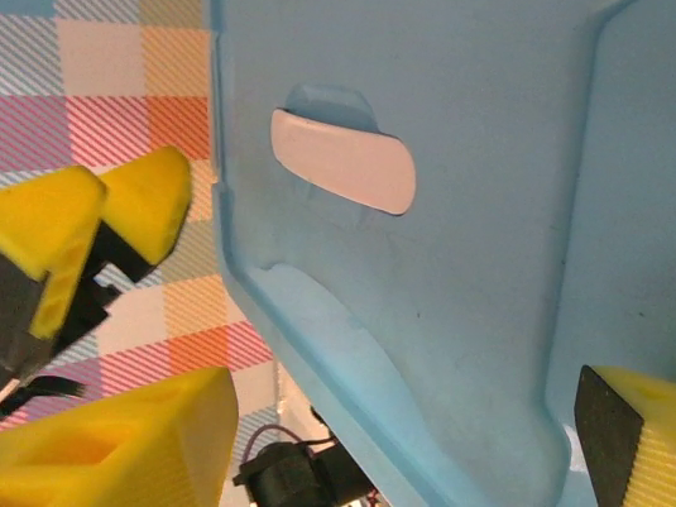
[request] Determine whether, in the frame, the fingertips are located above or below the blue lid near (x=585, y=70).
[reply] Below.
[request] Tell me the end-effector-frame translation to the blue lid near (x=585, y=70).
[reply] Right: 3.6 cm, up: 5.3 cm, forward: 3.4 cm.
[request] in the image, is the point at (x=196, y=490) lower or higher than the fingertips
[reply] Lower.
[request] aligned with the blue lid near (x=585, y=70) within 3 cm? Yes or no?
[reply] No.
